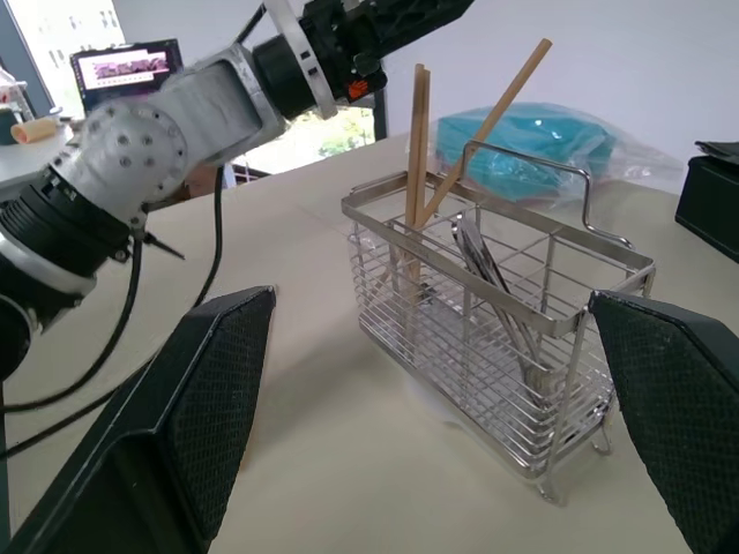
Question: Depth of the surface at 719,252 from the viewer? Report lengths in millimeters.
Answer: 483 millimeters

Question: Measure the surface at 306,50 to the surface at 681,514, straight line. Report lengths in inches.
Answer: 9.8 inches

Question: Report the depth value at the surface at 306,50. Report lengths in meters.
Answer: 0.245 meters

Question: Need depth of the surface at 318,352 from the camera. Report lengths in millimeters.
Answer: 405 millimeters

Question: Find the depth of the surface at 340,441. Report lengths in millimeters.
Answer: 326 millimeters

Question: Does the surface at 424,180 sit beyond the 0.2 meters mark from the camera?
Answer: yes

